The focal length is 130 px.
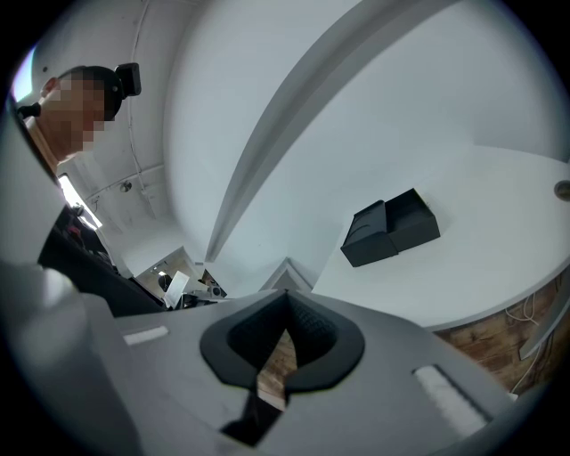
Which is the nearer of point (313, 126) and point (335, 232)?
point (313, 126)

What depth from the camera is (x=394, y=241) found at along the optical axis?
27.6 cm

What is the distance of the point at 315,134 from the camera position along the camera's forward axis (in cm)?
58.1

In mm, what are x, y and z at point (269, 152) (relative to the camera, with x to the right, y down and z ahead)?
(-107, -452, 774)

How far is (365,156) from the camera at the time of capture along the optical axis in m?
0.510

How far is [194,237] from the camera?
220.5 cm

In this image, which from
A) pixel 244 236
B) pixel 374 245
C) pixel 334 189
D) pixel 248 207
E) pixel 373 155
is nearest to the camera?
pixel 374 245

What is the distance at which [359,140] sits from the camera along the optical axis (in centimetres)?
48.9

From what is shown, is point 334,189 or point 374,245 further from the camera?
point 334,189

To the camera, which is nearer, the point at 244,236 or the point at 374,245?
the point at 374,245

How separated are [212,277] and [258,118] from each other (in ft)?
11.628

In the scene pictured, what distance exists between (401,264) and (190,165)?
1.692m

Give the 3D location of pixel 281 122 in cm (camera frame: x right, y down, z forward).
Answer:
(-2.6, -56.6, 63.2)

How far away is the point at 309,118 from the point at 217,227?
4.620 ft

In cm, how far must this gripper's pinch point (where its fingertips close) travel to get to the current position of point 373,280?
29.1

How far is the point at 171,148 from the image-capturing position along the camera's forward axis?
1292 millimetres

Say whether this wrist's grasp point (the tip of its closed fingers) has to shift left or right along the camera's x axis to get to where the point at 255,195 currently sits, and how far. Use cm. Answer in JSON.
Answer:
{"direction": "left", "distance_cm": 23.8}

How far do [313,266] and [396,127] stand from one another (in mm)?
997

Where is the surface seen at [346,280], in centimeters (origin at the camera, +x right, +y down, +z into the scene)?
(17.5, 16.2, 35.4)

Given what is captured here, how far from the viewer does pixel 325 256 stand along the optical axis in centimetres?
91.5

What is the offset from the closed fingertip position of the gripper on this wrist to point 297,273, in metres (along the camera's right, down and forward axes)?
(0.110, 0.391, 1.070)

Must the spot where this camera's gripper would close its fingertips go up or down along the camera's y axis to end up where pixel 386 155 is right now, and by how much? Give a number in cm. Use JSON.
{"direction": "up", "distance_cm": 35.1}

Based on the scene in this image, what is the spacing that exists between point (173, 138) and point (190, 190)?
2.299 ft

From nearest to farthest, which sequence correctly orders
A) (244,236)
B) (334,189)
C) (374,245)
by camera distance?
(374,245)
(334,189)
(244,236)

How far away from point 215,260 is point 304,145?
8.856 ft

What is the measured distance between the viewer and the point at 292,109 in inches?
22.49

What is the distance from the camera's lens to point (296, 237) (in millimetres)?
983
